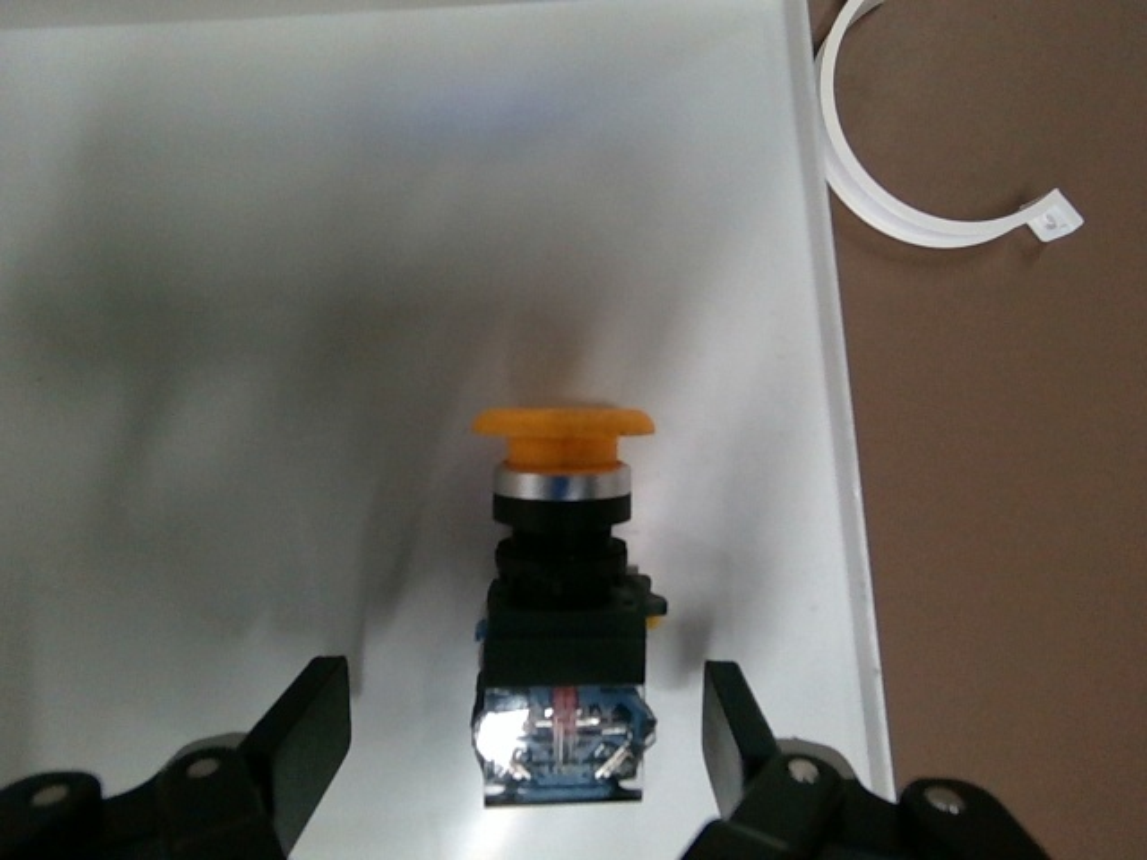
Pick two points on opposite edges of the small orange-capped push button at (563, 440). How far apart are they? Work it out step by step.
Real size ≈ 1.2 cm
Opposite edges: (563, 409), (563, 472)
Size in pixels = 472 - 409 = 63 px
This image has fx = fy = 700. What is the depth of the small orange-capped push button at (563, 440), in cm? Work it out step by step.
Depth = focal length · real size / size in pixels = 700 · 1.2 / 63 = 13.3 cm
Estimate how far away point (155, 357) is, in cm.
15.4
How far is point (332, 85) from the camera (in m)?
0.158
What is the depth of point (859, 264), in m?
0.386
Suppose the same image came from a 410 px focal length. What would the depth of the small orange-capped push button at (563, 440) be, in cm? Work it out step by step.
Depth = focal length · real size / size in pixels = 410 · 1.2 / 63 = 7.8 cm
